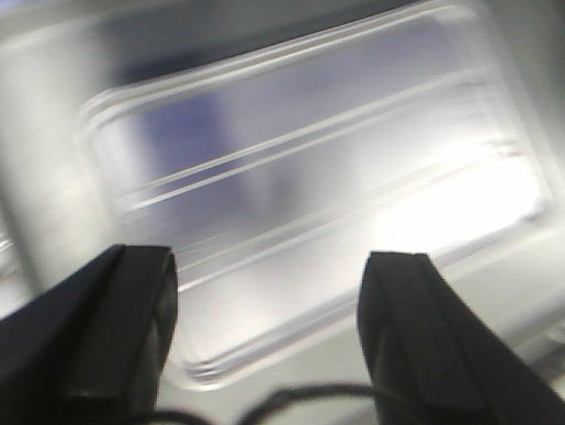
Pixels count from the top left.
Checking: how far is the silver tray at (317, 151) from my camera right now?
The silver tray at (317, 151) appears at a camera distance of 11.8 inches.
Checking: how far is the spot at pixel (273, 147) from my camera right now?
The spot at pixel (273, 147) appears at a camera distance of 11.4 inches.
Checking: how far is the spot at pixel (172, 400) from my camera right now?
The spot at pixel (172, 400) appears at a camera distance of 10.0 inches.
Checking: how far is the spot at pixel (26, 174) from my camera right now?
The spot at pixel (26, 174) appears at a camera distance of 9.5 inches.
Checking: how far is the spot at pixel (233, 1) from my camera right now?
The spot at pixel (233, 1) appears at a camera distance of 11.0 inches.
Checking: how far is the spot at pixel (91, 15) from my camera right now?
The spot at pixel (91, 15) appears at a camera distance of 9.7 inches.
